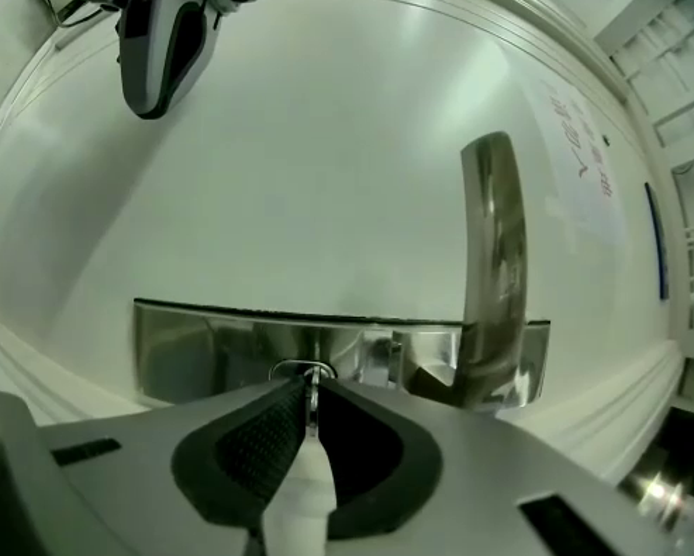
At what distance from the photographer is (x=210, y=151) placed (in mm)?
130

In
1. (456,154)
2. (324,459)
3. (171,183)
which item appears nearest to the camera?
(324,459)

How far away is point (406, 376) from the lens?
0.424 feet

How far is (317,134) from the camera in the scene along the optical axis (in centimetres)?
14.1

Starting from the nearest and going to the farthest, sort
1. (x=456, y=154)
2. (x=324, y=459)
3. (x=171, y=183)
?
(x=324, y=459) < (x=171, y=183) < (x=456, y=154)

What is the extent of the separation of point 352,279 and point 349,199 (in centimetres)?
5.4

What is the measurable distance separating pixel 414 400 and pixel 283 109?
0.210 m

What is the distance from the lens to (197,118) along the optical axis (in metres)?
0.130

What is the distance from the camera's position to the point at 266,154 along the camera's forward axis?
135 millimetres

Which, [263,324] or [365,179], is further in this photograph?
[365,179]

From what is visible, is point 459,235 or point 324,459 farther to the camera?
point 459,235

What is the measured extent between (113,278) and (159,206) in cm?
7.2

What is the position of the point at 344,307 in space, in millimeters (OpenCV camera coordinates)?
(-2, 18, 133)

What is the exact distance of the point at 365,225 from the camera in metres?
0.139

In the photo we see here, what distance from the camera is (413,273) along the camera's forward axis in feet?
0.461

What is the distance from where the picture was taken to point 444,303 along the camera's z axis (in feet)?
0.466

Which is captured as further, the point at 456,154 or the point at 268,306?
the point at 456,154

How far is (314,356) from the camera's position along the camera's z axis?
0.131m

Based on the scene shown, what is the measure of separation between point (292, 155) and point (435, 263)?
0.126 meters

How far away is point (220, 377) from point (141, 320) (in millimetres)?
75

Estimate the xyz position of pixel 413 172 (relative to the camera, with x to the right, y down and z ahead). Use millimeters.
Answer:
(50, -77, 148)

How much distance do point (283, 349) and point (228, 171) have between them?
13.4 cm

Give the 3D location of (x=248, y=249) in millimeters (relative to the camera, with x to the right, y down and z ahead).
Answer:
(-64, -19, 128)
